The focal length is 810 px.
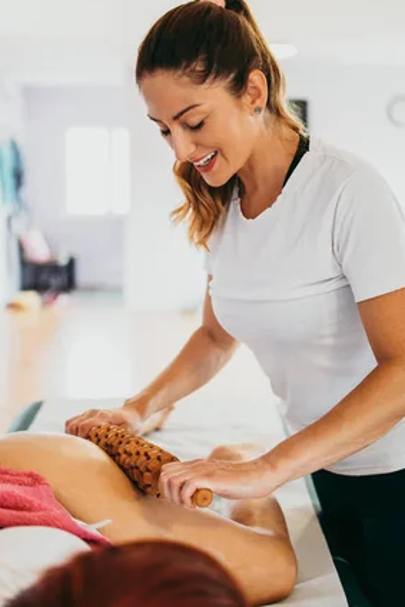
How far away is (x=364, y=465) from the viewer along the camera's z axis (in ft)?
4.07

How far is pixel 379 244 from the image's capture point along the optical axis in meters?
1.07

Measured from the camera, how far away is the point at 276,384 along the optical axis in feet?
4.31

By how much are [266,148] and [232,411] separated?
1.16 metres

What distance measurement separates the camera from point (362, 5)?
15.4ft

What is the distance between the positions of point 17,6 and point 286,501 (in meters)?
3.93

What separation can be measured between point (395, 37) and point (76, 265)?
469 cm

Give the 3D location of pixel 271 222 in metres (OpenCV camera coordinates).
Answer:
(0.10, -0.12, 1.18)

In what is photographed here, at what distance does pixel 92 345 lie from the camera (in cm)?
577

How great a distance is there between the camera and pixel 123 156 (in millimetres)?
9173

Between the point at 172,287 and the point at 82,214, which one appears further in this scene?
the point at 82,214

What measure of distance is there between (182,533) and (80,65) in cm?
655

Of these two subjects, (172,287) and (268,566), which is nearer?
(268,566)

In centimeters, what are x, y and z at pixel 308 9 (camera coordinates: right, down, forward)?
(64, -177, 483)

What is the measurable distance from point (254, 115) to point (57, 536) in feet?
2.08

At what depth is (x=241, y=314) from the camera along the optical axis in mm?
1247

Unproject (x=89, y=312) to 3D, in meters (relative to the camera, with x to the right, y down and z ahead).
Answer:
(-1.02, 0.08, 7.25)

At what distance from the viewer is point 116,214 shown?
928 centimetres

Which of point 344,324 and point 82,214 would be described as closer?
point 344,324

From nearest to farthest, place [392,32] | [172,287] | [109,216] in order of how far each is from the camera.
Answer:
[392,32]
[172,287]
[109,216]

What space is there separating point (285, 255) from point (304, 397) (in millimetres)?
237

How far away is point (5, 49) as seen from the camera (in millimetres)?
6317

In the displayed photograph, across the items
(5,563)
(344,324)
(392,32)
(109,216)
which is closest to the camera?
(5,563)
